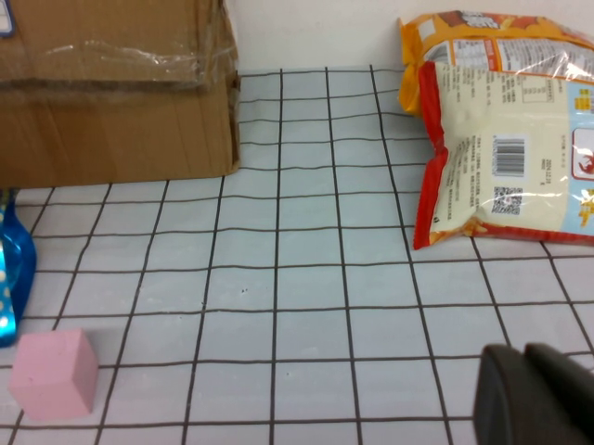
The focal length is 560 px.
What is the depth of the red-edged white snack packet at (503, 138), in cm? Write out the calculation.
Physical size: about 12.3 cm
Endpoints: (503, 73), (503, 236)
Apparent size = 236 - 73 = 163 px
Distance from the camera = focal length * physical size / apparent size = 560 * 12.3 / 163 = 42.3 cm
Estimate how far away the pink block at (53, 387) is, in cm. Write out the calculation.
Physical size: about 5.0 cm
Endpoints: (50, 332), (56, 419)
Apparent size = sqrt((56 - 50)^2 + (419 - 332)^2) = 87 px
Distance from the camera = focal length * physical size / apparent size = 560 * 5.0 / 87 = 32.2 cm
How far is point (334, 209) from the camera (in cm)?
45.6
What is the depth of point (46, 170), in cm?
47.1
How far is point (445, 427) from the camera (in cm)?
32.2
